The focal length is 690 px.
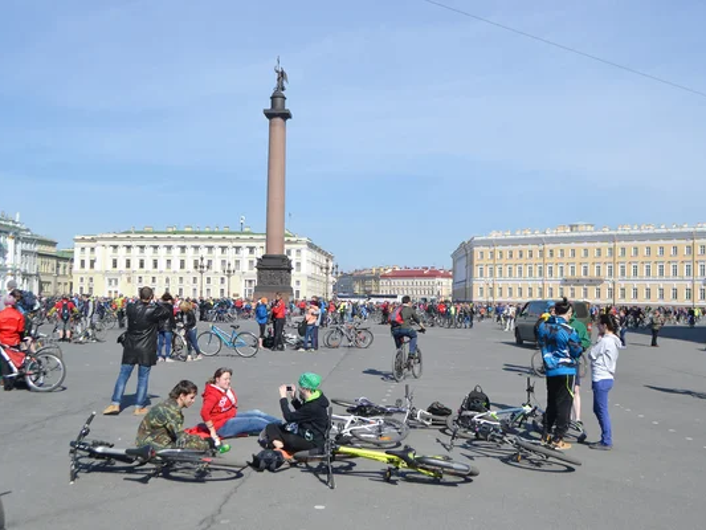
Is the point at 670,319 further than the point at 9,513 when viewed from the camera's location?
Yes

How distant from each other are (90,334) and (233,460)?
17.4 metres

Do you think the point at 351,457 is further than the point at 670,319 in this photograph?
No

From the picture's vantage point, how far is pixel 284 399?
664 centimetres

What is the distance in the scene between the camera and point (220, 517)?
495cm

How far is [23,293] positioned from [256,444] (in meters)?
8.94

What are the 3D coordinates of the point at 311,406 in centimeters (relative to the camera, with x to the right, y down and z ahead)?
(-38, 131, 645)

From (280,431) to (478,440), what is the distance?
245 centimetres

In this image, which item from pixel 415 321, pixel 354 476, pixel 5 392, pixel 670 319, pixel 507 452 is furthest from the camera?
pixel 670 319

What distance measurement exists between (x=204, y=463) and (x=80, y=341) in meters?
16.9

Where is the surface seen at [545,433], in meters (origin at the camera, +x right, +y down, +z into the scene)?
(2.09, 1.84, 7.55)

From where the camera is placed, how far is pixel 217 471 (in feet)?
20.2

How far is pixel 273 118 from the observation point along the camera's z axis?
34.3 metres

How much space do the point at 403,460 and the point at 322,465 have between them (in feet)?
2.84

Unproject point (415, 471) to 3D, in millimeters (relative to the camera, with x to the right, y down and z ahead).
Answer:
(544, 1802, 6063)

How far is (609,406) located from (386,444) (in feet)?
16.8

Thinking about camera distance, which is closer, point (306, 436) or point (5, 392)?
point (306, 436)

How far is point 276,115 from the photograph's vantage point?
34.3 meters

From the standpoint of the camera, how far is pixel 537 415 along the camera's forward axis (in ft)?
27.3

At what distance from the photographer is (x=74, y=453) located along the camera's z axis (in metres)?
5.84

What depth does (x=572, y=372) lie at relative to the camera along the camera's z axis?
7.36 metres

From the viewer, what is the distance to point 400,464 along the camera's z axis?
5.98 meters

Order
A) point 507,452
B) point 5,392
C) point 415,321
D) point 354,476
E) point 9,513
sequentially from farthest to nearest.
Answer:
point 415,321, point 5,392, point 507,452, point 354,476, point 9,513
